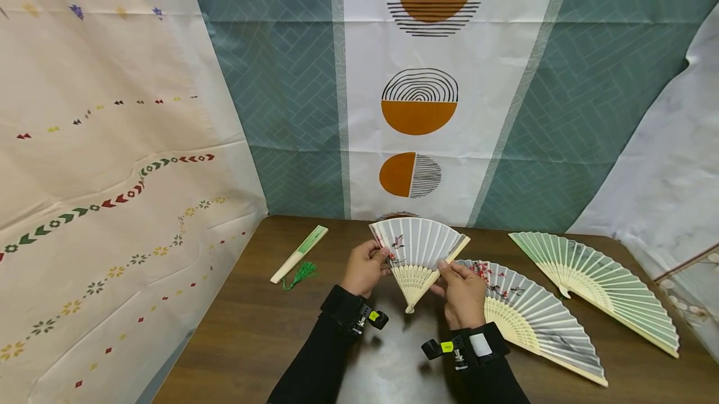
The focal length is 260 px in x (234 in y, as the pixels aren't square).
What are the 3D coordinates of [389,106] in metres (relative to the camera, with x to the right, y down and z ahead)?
(0.054, -0.224, 0.551)

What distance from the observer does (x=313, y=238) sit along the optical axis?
28.26 inches

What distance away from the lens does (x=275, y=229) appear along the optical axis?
30.44 inches

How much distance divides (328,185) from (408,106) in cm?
29.3

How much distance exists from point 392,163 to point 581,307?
530 millimetres

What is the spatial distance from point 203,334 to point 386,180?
0.55 m

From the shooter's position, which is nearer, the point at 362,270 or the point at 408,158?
the point at 362,270

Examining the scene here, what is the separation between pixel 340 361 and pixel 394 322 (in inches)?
6.17

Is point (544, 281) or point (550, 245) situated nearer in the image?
point (544, 281)

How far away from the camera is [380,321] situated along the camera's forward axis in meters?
0.47

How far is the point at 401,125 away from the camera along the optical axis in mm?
575

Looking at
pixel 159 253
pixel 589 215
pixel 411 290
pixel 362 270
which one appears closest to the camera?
pixel 362 270

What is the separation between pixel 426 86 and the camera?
0.52m

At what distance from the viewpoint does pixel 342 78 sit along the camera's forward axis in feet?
1.69

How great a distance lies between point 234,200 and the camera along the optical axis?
0.74 m

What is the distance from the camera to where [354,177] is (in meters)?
0.68

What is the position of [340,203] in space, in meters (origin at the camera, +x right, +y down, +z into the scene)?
(-0.065, 0.002, 0.745)

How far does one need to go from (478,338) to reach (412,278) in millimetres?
153

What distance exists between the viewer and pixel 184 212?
2.183 feet

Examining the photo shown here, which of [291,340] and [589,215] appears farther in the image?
[589,215]

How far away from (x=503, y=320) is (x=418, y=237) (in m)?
0.26

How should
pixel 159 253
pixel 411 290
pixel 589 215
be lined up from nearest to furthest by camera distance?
pixel 411 290
pixel 159 253
pixel 589 215

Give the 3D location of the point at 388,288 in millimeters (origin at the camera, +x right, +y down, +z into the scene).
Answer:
(59, 223, 623)
